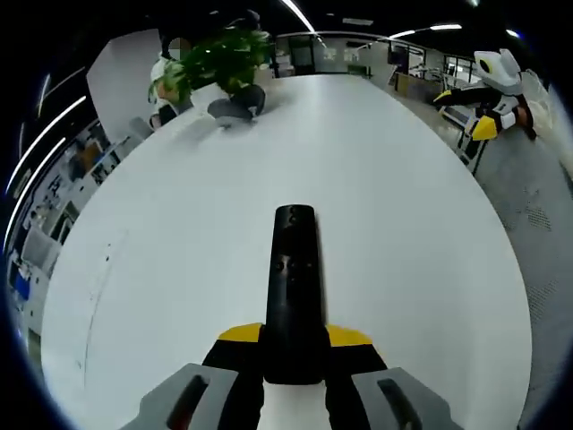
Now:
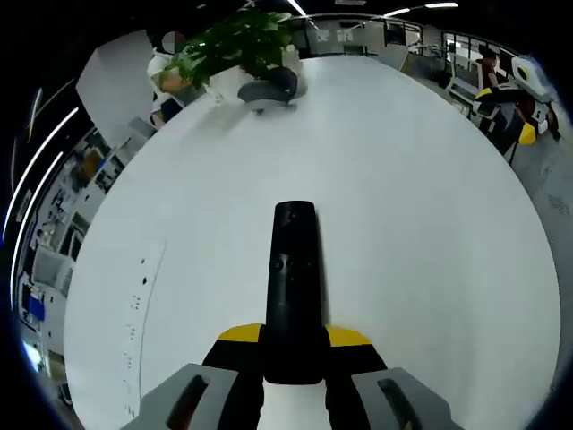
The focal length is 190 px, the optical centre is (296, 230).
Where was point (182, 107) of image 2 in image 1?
[176, 115]
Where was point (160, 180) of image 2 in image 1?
[138, 181]
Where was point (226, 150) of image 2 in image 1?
[188, 161]
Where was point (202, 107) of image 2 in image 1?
[190, 117]
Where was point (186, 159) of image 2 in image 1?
[160, 165]
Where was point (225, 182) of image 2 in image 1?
[177, 187]
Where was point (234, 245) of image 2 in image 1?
[166, 237]
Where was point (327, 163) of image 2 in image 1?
[254, 174]
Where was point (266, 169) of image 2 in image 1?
[208, 179]
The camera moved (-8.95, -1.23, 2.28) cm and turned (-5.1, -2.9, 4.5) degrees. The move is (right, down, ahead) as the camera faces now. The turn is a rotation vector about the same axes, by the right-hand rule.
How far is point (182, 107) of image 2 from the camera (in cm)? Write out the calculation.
Match in image 1: (176, 115)
Lens distortion: too large to triangulate
Depth by eye ≈ 82.5 cm
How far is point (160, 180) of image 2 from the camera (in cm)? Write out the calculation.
Match in image 1: (138, 181)
Lens distortion: too large to triangulate
Depth by eye ≈ 31.2 cm
